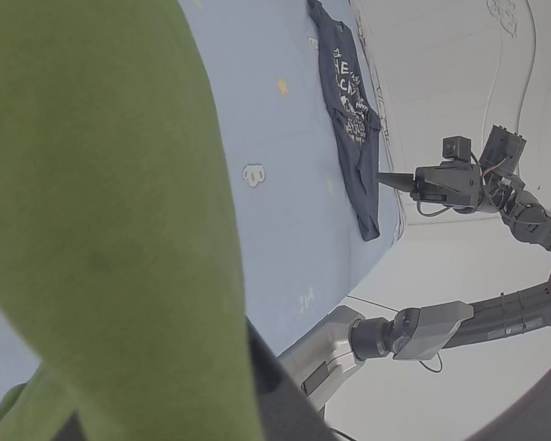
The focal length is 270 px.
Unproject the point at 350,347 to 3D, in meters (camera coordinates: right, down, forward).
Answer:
(0.163, 0.265, 0.572)

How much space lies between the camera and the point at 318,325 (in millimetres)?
560

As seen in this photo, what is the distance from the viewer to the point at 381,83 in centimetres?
96.9

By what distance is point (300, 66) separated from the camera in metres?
0.524

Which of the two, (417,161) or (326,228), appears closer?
(326,228)

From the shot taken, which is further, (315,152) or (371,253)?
(371,253)

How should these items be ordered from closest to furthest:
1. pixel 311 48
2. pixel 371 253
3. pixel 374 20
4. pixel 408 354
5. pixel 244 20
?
pixel 244 20
pixel 408 354
pixel 311 48
pixel 371 253
pixel 374 20

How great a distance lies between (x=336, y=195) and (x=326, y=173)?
0.061 m

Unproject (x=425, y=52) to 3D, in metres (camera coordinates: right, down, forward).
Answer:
(0.592, -0.560, 0.842)

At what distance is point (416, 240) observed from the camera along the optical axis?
1031mm

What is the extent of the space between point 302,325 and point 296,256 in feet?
0.430

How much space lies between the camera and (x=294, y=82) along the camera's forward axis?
49.8 centimetres

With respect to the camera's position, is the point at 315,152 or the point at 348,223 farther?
the point at 348,223

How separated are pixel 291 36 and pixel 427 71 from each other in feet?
2.128

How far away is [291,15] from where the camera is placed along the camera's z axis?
1.695ft

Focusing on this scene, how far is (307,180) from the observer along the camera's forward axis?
516mm

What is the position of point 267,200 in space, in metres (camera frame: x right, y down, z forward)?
(-0.011, -0.030, 0.418)

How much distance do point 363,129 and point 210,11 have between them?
1.885 feet

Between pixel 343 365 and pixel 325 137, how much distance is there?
479mm

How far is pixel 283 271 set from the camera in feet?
1.479

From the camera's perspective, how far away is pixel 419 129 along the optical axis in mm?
941

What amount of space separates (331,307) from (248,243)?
30.7cm

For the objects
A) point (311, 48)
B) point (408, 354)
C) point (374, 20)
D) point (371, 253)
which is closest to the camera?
point (408, 354)
